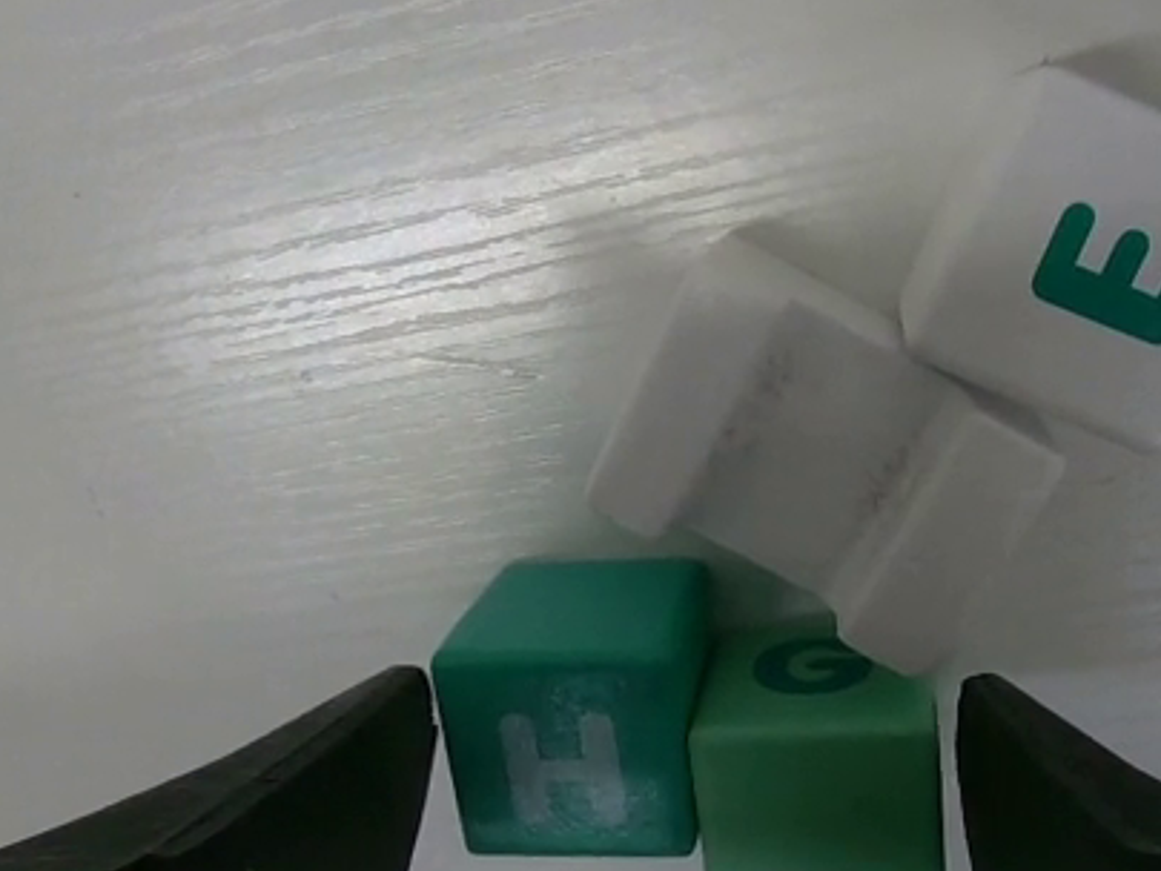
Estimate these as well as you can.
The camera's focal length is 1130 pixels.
In top-left-origin pixel coordinates, would checking whether the y of the teal-green cube at column 571, row 666 is below the y of the white block at column 1105, row 247 numerically return true?
No.
If the camera photo were rotated 360 degrees, which side of the teal-green cube at column 571, row 666 would the white block at column 1105, row 247 appear on: right or left?
Right.
With a dark bar growing down from the image's top, would the white block at column 1105, row 247 stay uncovered longer than the teal-green cube at column 571, row 666?
No.
If I pad the canvas so the white block at column 1105, row 247 ends up centred, which side needs the extra padding, right or left?
Right.
